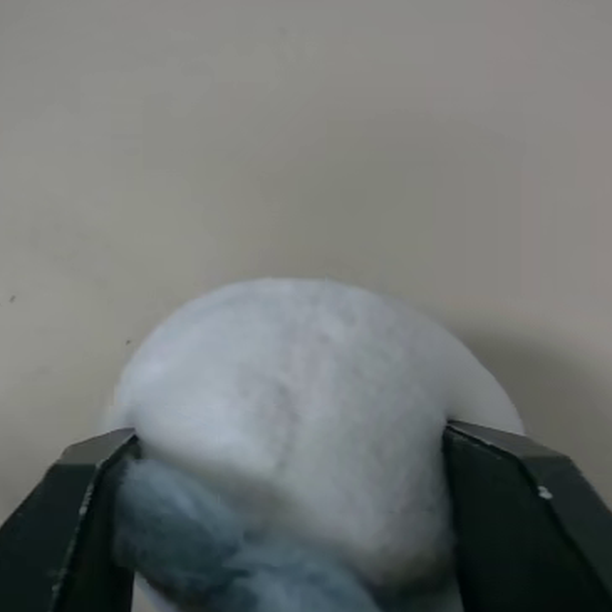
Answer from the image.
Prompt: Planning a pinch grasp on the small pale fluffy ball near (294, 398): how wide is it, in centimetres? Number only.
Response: 5.7

